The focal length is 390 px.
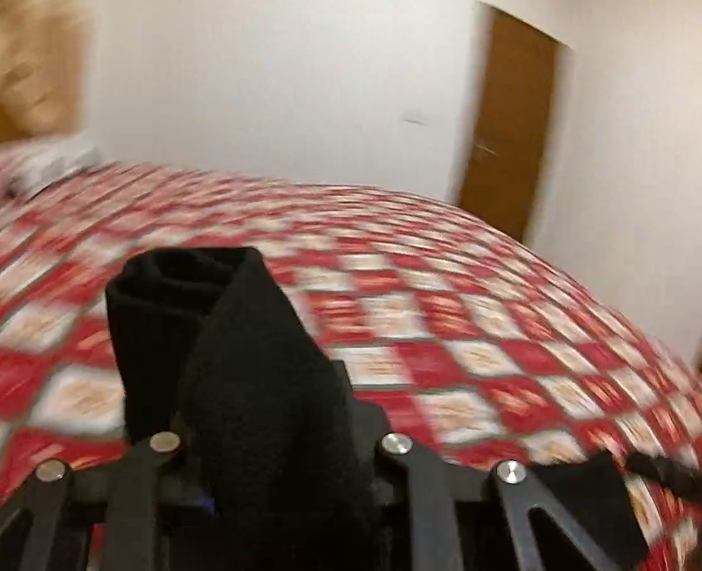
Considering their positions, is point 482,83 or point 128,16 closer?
point 128,16

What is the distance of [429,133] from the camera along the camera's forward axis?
97.70 inches

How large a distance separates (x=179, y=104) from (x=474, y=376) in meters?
2.186

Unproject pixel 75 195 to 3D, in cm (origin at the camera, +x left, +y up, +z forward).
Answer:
(68.7, 22.9, 76.9)

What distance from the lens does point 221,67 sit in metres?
1.901

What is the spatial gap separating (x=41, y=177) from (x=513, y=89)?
2.962 metres

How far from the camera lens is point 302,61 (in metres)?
2.037

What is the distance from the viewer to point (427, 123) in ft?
8.026

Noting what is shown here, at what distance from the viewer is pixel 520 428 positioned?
371 mm

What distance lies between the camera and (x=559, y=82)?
2533mm

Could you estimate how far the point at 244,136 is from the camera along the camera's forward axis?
211.6 cm

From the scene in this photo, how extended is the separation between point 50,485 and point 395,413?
0.345 meters

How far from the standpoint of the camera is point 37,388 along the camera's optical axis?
24.4cm

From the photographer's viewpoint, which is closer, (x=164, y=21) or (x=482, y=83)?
(x=164, y=21)

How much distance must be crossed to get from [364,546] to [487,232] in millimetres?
1279

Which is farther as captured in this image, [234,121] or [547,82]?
[547,82]

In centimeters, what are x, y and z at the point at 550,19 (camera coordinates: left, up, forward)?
(-178.4, 211.2, 230.3)

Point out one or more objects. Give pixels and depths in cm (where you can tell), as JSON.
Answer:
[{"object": "black fabric", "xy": [243, 359]}, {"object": "brown door", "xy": [513, 120], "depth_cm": 258.1}]
